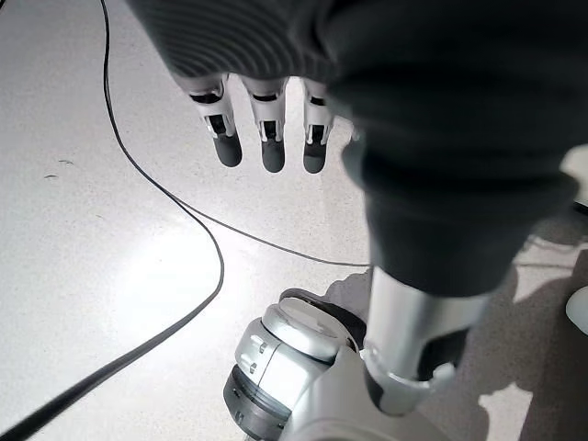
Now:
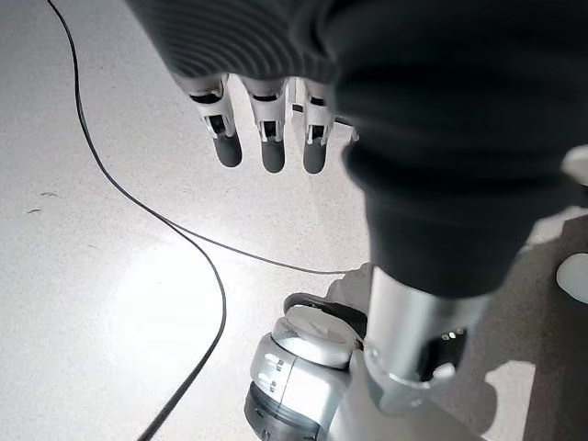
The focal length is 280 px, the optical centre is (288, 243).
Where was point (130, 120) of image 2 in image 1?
[152, 99]
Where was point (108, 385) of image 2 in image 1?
[98, 355]
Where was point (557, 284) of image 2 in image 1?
[565, 315]
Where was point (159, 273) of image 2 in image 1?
[161, 251]
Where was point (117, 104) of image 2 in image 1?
[142, 81]
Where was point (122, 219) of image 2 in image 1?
[133, 194]
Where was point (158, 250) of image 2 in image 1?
[163, 228]
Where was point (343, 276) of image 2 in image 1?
[344, 277]
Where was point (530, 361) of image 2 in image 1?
[528, 391]
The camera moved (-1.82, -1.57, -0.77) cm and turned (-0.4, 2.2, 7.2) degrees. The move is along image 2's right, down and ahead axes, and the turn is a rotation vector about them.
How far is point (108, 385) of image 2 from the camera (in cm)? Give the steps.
Same point in image 1: (98, 355)
Lens distortion: small
With the camera's turn undone = (98, 355) rotated by (0.4, -2.2, -7.2) degrees = (99, 380)
Shift in x = 99 - 108 = -9 px, too small to triangulate
Estimated depth: about 63.7 cm
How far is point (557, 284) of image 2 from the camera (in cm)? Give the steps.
Same point in image 1: (565, 315)
Lens distortion: small
With the camera's turn undone = (565, 315) rotated by (0.4, -2.2, -7.2) degrees = (551, 277)
Shift in y = 277 - 284 = -7 px, too small to triangulate
Estimated depth: about 59.3 cm
